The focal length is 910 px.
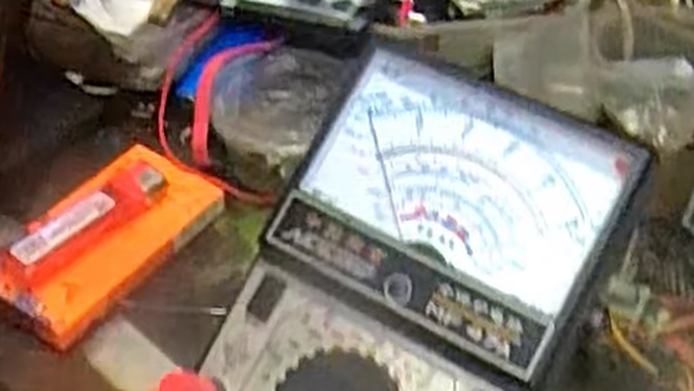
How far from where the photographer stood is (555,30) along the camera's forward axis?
1.477 feet

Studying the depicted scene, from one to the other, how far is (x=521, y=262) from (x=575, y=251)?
0.018 meters

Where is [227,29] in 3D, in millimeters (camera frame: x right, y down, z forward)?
(-60, -84, 460)

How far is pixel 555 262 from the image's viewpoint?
29.3 cm

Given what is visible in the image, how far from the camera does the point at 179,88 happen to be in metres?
0.467

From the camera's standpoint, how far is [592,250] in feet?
0.951

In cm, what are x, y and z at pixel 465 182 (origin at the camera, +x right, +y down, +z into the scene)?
(4.1, -0.5, 31.6)

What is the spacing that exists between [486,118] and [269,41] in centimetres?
17.4

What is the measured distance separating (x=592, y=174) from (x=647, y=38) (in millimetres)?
176

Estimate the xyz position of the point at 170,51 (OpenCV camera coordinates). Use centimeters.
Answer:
(-8.9, -7.3, 46.4)

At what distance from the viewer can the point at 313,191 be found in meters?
0.324

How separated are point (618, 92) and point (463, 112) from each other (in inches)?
5.90

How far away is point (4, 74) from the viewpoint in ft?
1.588

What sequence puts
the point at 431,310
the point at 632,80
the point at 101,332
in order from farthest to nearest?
the point at 632,80, the point at 101,332, the point at 431,310

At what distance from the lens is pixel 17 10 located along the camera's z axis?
1.503 feet

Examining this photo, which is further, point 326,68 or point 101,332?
point 326,68

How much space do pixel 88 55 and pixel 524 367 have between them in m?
0.294

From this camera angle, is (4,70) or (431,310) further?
(4,70)

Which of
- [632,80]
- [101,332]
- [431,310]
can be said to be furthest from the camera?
[632,80]

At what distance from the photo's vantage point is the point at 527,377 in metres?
0.281

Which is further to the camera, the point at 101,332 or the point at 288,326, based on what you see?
the point at 101,332

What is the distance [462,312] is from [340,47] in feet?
0.665

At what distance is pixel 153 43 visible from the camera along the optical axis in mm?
455
